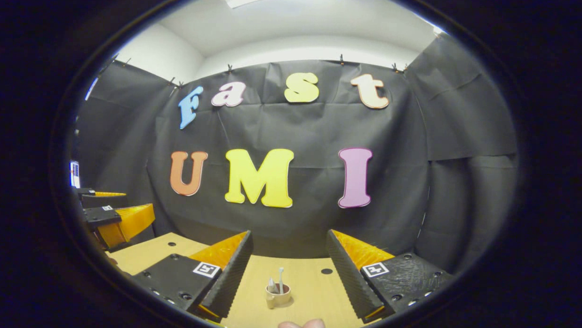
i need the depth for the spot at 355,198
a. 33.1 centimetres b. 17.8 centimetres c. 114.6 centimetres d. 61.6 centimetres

d

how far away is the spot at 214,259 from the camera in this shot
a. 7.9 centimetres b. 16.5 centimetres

a

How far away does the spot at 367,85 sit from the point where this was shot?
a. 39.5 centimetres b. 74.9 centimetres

b

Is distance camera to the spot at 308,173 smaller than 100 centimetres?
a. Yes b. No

a

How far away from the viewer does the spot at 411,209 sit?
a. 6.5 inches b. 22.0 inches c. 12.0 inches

b

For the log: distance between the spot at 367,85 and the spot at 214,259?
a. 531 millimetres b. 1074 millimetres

b

